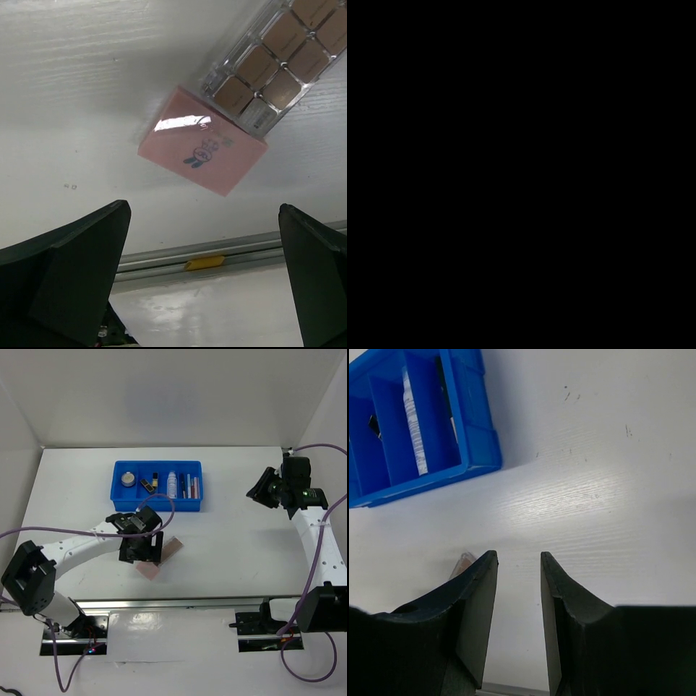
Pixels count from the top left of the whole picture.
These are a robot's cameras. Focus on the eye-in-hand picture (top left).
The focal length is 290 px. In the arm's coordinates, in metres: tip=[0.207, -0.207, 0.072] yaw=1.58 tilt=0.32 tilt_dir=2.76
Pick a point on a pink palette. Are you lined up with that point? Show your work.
Pink palette: at (206, 148)
Spot straight below the gripper: (195, 157)
Offset right in the image ≈ 0.008 m
Offset up in the image ≈ 0.007 m
Image right, in the arm's axes = (cos(yaw), sin(yaw)) = (cos(1.58), sin(1.58)) = (-0.009, 1.000)
Image up, in the arm's axes = (-sin(yaw), cos(yaw)) = (-1.000, -0.009)
Move = offset right · image right + offset up · image up = 0.008 · (-0.009, 1.000) + 0.007 · (-1.000, -0.009) = (-0.007, 0.008) m
Goal = tip + move = (0.207, -0.207) + (-0.007, 0.008) = (0.200, -0.199) m
Distance to move = √((-0.007)² + 0.008²) = 0.011 m
Lined up (within 0.02 m)? 0.011 < 0.02, so yes
